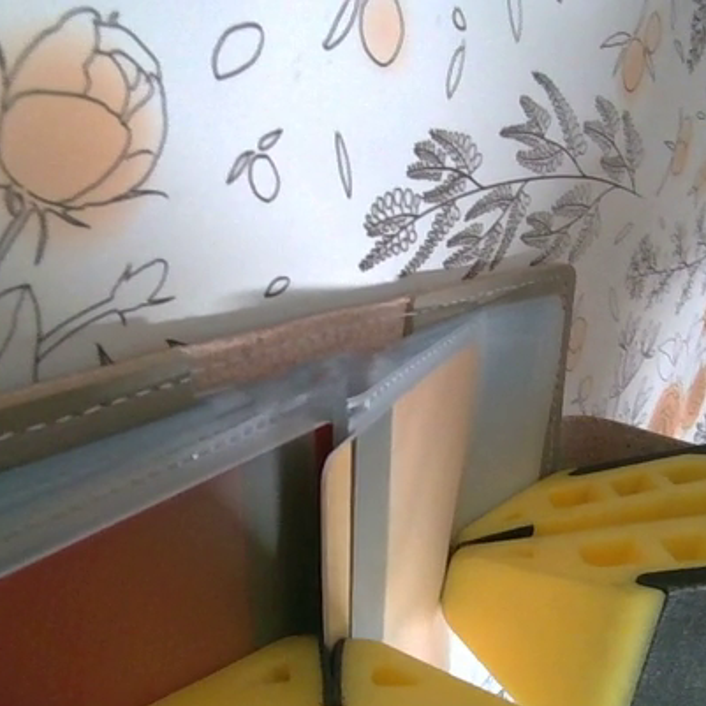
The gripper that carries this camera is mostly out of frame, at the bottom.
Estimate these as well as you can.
Input: Aligning with the red card near (83,617). Lateral correction? Vertical correction?
Output: Left by 0.02 metres, then up by 0.03 metres
Input: Guess how far the red card near (83,617) is from the lens.
Output: 0.06 metres
